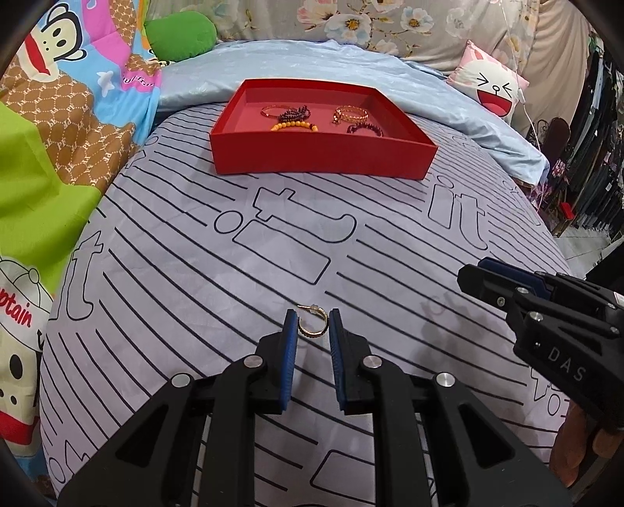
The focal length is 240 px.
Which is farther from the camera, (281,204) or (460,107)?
(460,107)

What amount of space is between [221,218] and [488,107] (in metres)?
1.237

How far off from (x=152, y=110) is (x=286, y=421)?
49.3 cm

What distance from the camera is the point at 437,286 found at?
0.587 feet

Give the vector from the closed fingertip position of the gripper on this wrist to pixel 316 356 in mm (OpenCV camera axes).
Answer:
(3, 30, 10)

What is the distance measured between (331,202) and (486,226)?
19.4cm

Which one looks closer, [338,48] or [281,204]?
[281,204]

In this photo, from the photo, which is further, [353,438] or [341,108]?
[341,108]

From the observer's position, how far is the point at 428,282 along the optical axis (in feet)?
0.593

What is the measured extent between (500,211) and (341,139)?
0.244 m

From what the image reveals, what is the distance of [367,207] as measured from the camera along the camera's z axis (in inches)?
8.75

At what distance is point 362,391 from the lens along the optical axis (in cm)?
6.8

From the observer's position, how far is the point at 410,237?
20.6 centimetres

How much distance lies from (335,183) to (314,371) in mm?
178

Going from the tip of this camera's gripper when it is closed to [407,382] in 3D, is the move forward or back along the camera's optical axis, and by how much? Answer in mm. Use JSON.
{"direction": "back", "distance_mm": 64}

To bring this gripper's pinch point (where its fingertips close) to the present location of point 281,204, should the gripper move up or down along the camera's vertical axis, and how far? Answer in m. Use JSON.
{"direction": "up", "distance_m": 0.079}

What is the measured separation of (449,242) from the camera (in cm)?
20.9

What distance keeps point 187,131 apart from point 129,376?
1.088 feet

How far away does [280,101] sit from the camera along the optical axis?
1.215 ft

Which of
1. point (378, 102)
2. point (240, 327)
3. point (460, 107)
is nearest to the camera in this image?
point (240, 327)

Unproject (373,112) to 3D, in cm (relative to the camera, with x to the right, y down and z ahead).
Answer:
(11.2, -25.7, 37.3)

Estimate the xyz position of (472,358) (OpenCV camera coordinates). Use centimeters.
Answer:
(12.5, 8.2, 14.3)

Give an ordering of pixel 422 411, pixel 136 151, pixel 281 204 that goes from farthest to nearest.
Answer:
pixel 136 151 > pixel 281 204 > pixel 422 411

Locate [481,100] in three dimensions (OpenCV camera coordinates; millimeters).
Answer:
(791, -713, 733)

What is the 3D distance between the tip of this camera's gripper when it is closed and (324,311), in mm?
30

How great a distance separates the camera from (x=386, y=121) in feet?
1.096

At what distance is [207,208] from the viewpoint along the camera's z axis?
20.2 cm
